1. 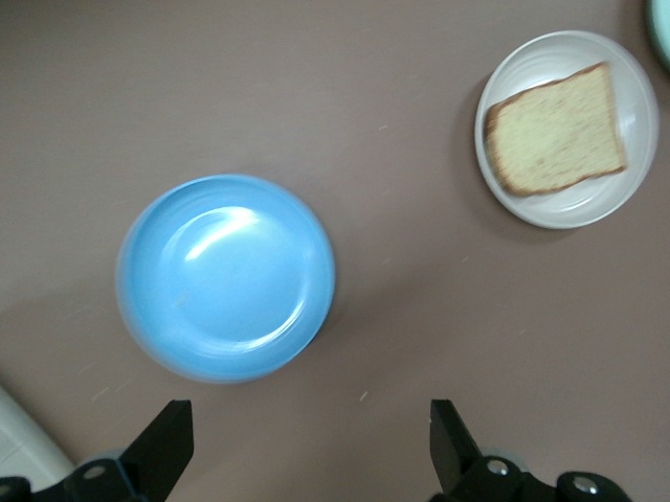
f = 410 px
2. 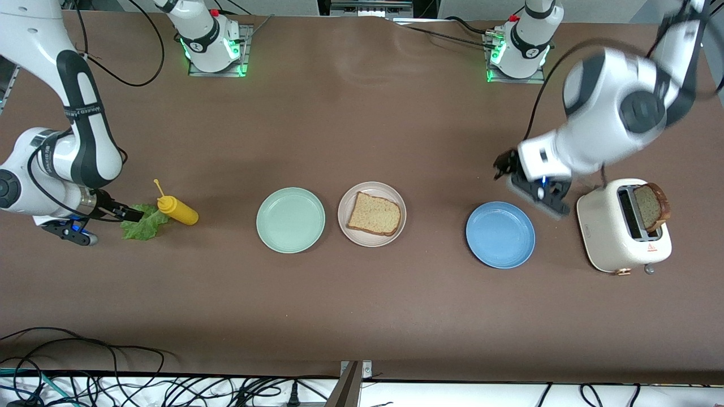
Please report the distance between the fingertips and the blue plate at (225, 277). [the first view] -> 26.7 centimetres
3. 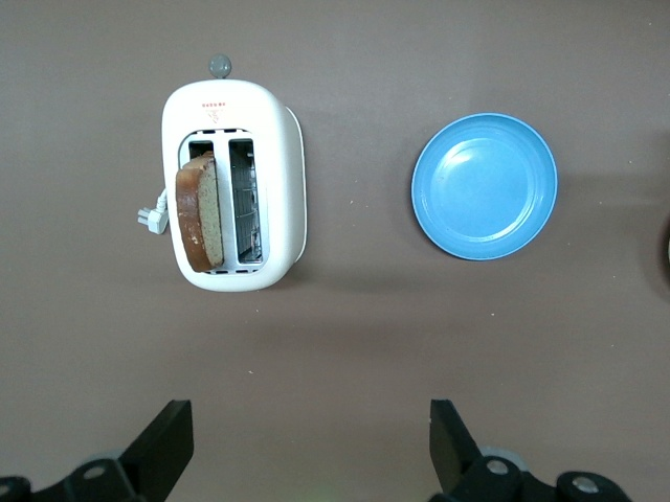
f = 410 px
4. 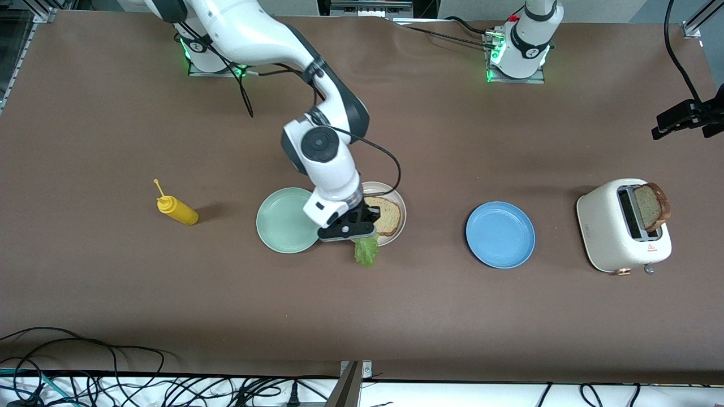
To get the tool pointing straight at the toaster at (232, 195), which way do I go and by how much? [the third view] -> 10.1 centimetres to the left; 10.2 centimetres up
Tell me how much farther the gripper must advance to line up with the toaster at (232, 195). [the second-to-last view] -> 27.2 centimetres
